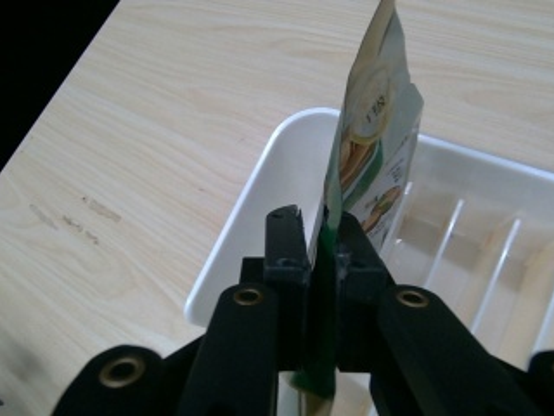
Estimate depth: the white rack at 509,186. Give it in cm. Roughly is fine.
The white rack at 509,186 sits about 16 cm away.
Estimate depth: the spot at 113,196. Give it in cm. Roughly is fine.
The spot at 113,196 sits about 33 cm away.
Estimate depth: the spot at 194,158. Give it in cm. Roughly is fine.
The spot at 194,158 sits about 31 cm away.
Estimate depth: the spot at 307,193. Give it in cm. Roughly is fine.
The spot at 307,193 sits about 24 cm away.
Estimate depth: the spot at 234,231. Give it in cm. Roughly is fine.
The spot at 234,231 sits about 19 cm away.
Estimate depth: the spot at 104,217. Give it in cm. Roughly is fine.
The spot at 104,217 sits about 32 cm away.
